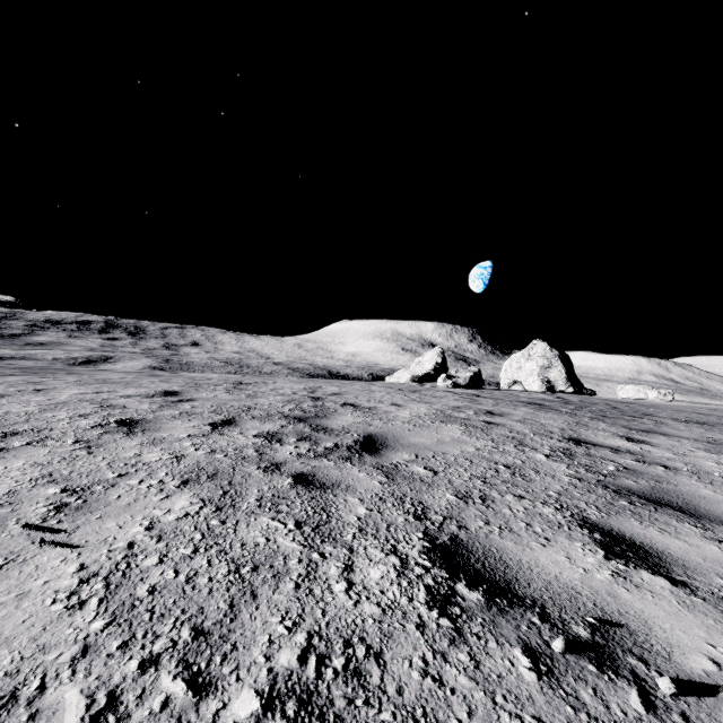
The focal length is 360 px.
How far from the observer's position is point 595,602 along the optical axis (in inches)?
60.7

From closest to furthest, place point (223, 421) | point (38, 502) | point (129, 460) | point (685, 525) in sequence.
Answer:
point (38, 502), point (685, 525), point (129, 460), point (223, 421)

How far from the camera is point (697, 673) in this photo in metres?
1.21

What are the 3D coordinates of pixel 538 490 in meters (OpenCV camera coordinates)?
(1.41, 1.03, 2.87)

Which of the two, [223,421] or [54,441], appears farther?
[223,421]

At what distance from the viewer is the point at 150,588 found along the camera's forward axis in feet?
4.77

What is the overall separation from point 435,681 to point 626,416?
971 cm

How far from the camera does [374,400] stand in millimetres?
8570

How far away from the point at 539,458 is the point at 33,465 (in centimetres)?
455

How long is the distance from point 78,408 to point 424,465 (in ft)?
15.5

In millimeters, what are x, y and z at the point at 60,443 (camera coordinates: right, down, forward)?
(-2744, 747, 3295)

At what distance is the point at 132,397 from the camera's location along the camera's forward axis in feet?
21.5

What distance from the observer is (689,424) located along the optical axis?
789 centimetres

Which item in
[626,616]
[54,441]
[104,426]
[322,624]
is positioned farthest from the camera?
[104,426]

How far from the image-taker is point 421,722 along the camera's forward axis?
1.00m

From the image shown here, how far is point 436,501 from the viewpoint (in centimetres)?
250

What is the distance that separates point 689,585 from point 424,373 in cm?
3779

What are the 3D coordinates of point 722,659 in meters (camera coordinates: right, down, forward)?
(1.28, 1.06, 1.29)

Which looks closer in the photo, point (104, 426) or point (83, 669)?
point (83, 669)

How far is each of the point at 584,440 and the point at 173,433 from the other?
5341 mm

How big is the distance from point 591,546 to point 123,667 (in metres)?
2.23

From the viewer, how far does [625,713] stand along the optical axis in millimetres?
1062

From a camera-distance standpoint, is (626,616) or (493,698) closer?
(493,698)
